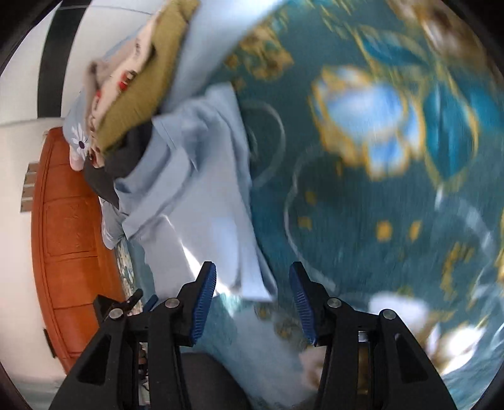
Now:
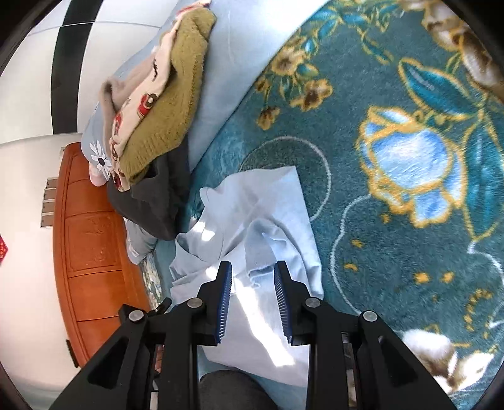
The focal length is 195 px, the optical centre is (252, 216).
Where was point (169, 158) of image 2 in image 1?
[141, 129]
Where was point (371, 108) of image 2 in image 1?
[325, 68]
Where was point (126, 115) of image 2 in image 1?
[106, 91]
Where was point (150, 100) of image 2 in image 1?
[129, 76]
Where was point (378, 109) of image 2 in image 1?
[331, 69]
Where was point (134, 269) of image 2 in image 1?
[108, 254]
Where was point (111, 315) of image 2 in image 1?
[86, 302]
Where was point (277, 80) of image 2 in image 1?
[244, 54]
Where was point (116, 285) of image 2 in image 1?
[91, 271]
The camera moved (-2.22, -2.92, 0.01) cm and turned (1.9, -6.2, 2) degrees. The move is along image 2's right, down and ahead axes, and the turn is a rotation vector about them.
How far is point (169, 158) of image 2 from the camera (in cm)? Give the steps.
Same point in image 1: (141, 129)
Lens distortion: too large to triangulate
Depth by eye: about 24.7 cm
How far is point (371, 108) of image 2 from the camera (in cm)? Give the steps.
Same point in image 1: (325, 68)
Lens distortion: too large to triangulate
Depth by eye: about 10.3 cm
